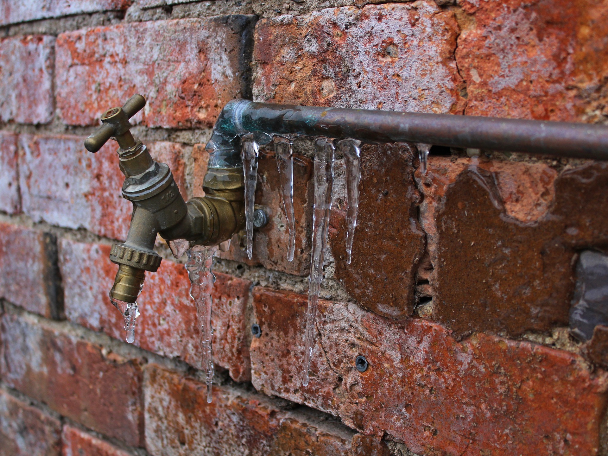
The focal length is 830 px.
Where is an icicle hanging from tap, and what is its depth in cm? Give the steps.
Location: (319, 238)
Opposite edges: (306, 384), (326, 138)
Size in the image = sqrt((326 - 306)^2 + (384 - 138)^2) = 247 px
True size: about 17.6 cm
Depth = focal length * true size / size in the image = 830 * 17.6 / 247 = 59.1 cm
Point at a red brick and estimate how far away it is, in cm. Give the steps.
Location: (153, 70)
Opposite edges: (58, 78), (243, 63)
Size in the image = sqrt((243 - 58)^2 + (78 - 63)^2) = 186 px
True size: about 15.9 cm
Depth = focal length * true size / size in the image = 830 * 15.9 / 186 = 71.0 cm
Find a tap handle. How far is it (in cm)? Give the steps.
Location: (115, 124)
Opposite edges: (87, 150), (143, 97)
Size in the image = sqrt((143 - 87)^2 + (150 - 97)^2) = 77 px
True size: about 5.2 cm
Depth = focal length * true size / size in the image = 830 * 5.2 / 77 = 56.1 cm
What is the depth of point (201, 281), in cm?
66.8
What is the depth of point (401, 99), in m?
0.569
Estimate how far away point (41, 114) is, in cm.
85.7
